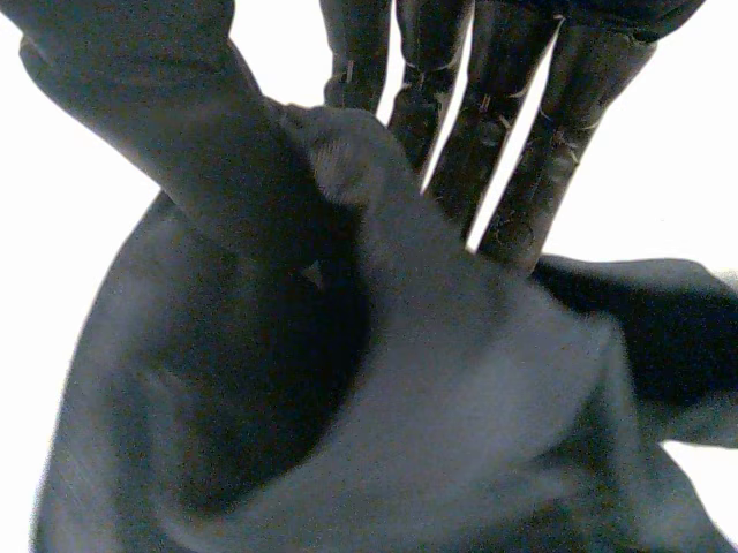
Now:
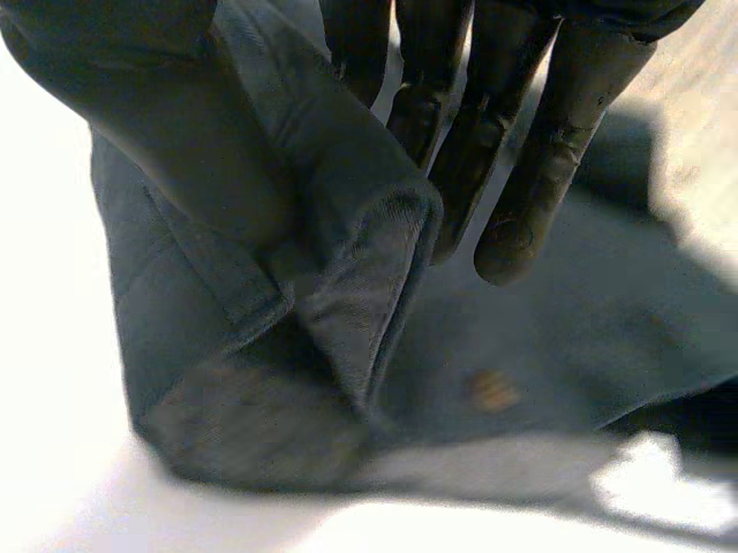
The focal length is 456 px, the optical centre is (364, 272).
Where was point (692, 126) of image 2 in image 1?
[602, 240]
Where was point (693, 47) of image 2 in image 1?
[597, 159]
